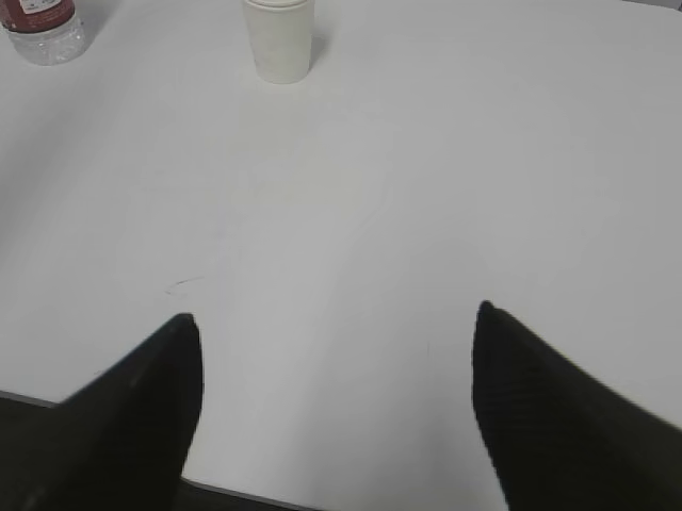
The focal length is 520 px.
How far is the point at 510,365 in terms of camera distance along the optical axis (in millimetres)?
98

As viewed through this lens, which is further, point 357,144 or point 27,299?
point 357,144

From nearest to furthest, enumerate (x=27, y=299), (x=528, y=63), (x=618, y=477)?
(x=618, y=477) → (x=27, y=299) → (x=528, y=63)

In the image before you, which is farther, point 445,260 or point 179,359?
point 445,260

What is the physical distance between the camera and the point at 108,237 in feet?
1.26

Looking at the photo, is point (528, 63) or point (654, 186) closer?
point (654, 186)

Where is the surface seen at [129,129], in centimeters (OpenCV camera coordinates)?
(-18.3, -9.1, 45.0)

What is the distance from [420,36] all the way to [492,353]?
1.641ft

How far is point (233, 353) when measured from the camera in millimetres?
335

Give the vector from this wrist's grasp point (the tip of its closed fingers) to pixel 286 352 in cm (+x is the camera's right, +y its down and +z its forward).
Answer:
(-3.6, 5.0, 21.5)

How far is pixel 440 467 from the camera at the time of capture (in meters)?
0.30

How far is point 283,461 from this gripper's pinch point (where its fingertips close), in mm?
208

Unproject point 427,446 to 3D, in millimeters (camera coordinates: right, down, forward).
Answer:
(49, 123, 306)

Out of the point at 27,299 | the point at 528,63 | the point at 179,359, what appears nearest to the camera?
the point at 179,359

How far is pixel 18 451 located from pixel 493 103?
1.580ft

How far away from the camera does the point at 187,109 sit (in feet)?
1.54

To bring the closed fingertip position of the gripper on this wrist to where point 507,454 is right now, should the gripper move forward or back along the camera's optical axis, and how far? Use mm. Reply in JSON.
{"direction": "back", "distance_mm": 19}

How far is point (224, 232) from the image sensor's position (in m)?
0.39

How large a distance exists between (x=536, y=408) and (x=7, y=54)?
1.903 feet

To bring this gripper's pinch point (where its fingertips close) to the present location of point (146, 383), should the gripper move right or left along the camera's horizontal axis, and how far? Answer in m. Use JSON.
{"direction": "left", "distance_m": 0.032}

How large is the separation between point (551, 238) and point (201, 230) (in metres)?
0.26

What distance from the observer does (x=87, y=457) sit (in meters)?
0.07

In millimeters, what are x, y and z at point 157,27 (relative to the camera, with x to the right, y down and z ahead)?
(-190, -214, 538)

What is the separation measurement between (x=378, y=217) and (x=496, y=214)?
9.2 centimetres

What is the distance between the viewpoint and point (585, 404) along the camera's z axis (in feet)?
0.26

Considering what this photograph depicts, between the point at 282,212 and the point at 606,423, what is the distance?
0.34 meters

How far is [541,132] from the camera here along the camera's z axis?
1.531 feet
